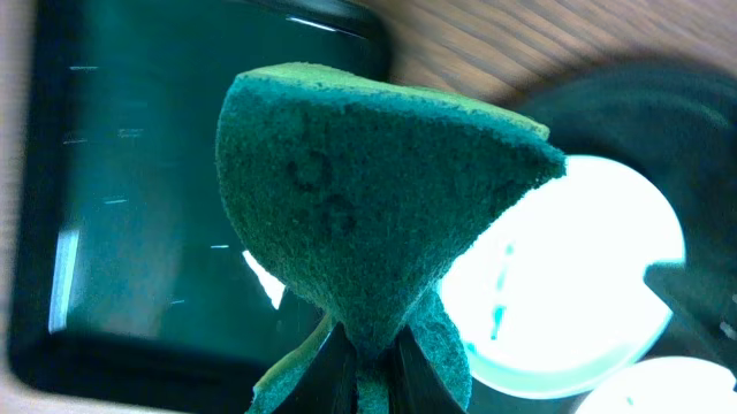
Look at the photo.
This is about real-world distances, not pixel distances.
Quick check: how far is the spot at pixel (709, 129) from the spot at pixel (583, 266)? 135 millimetres
how far away is the spot at pixel (385, 45) from the camera in this shot 241 millimetres
Report the depth value at the spot at pixel (709, 129). 272 millimetres
How far is the spot at pixel (662, 377) from where the picture was taken? 314 millimetres
